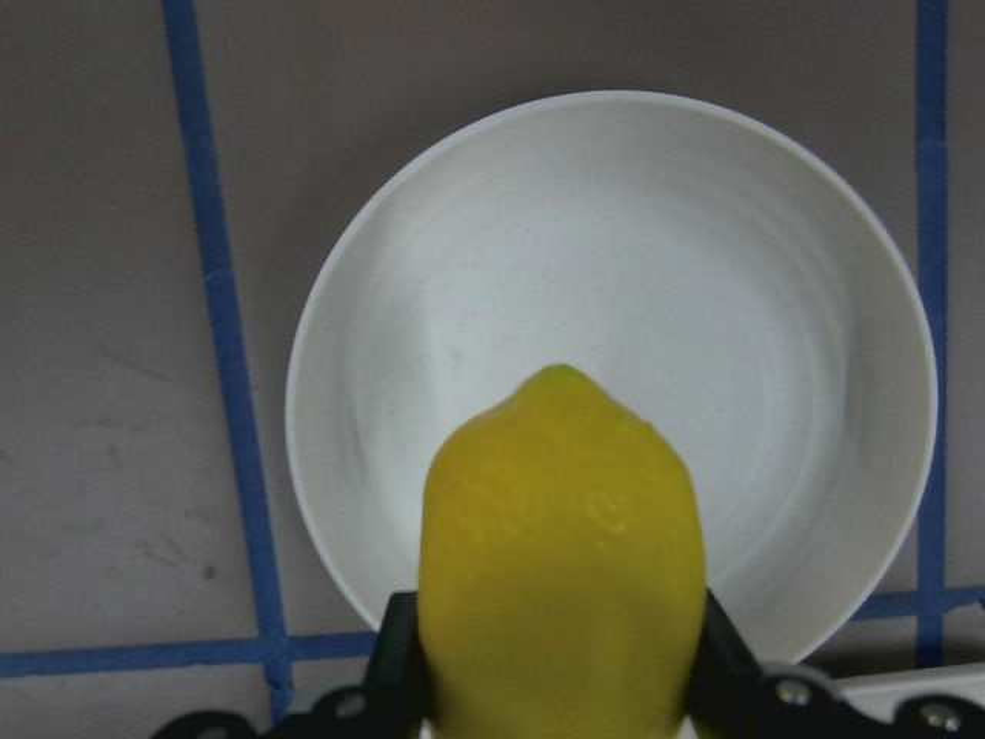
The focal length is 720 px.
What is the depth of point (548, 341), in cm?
23.5
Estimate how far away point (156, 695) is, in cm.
26.0
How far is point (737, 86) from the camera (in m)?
0.225
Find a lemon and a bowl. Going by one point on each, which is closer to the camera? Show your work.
Lemon: pixel (562, 584), depth ≈ 12.1 cm
Bowl: pixel (644, 239), depth ≈ 23.0 cm
Comparison: 12.1 < 23.0
Closer: lemon
